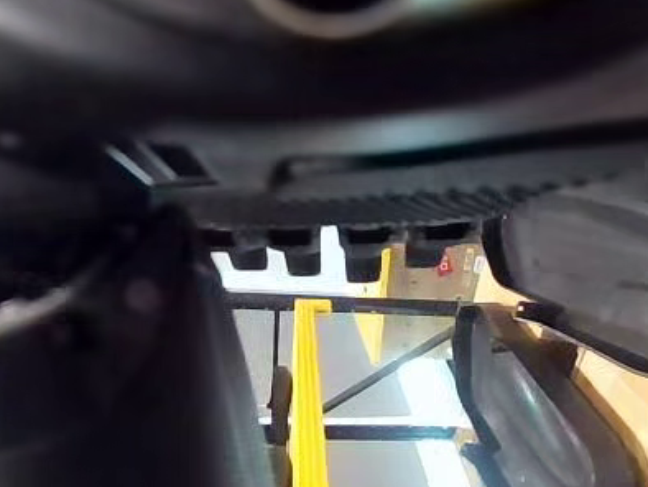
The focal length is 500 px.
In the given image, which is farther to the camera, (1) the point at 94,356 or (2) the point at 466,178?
(2) the point at 466,178

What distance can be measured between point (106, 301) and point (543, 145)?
0.054 metres

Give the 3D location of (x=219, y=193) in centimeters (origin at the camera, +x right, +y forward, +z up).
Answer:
(-1.4, 6.9, 0.7)

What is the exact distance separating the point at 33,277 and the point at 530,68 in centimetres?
5.9

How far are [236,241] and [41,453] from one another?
6.8 cm

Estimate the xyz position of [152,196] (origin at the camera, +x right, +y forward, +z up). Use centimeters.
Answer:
(-2.2, 6.5, 0.6)

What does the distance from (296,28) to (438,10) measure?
0.014 metres

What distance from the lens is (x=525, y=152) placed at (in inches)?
2.52

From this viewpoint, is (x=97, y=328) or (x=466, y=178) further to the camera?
(x=466, y=178)

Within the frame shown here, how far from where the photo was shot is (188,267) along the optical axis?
61 mm

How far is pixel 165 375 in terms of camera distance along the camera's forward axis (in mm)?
55

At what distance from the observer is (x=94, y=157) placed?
0.058 meters

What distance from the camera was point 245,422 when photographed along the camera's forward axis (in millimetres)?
70

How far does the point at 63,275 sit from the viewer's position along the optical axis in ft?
0.179

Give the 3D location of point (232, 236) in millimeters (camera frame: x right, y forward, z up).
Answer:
(-20, 109, 1)

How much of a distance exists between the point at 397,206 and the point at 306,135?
0.081 ft

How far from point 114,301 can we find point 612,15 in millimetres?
59

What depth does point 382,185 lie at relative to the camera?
0.229ft

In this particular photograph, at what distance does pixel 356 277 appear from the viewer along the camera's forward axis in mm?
136

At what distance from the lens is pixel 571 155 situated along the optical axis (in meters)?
0.066
